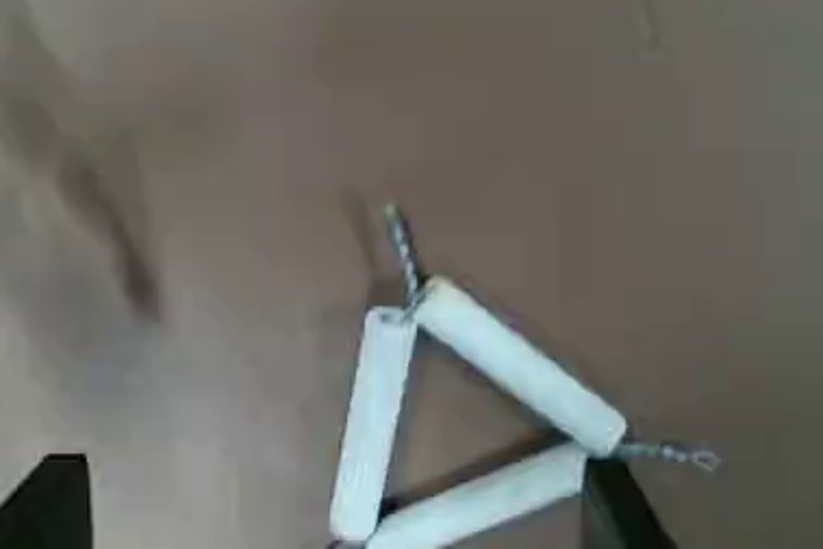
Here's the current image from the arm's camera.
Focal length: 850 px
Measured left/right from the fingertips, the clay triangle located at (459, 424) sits 2.5cm right.
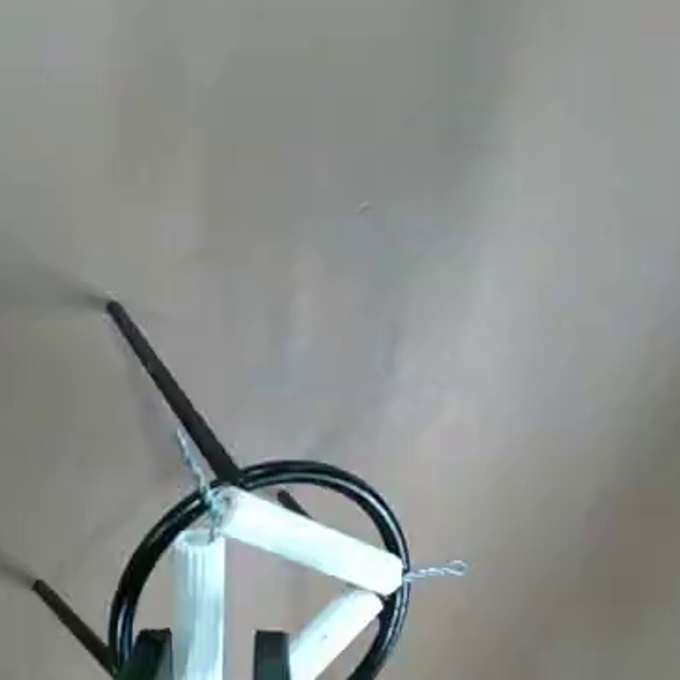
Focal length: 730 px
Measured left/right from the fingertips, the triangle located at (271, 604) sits 1.3cm right.
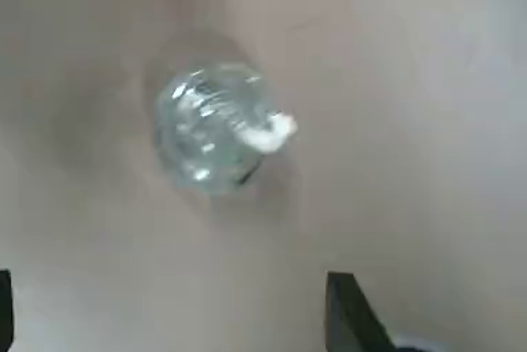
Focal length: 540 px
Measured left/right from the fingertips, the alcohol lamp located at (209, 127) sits 1.0cm right.
